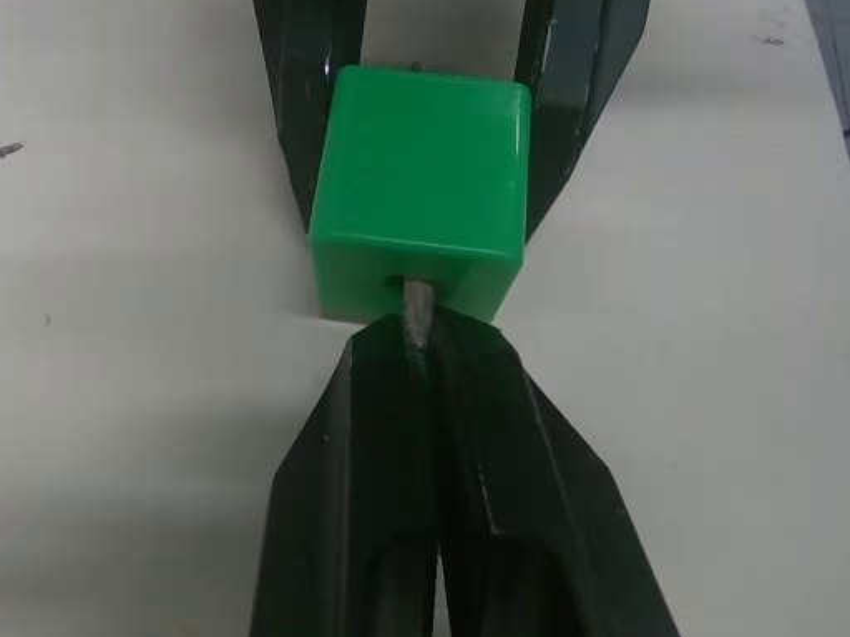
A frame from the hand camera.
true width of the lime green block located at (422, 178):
2.7cm
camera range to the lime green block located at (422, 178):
8.6cm
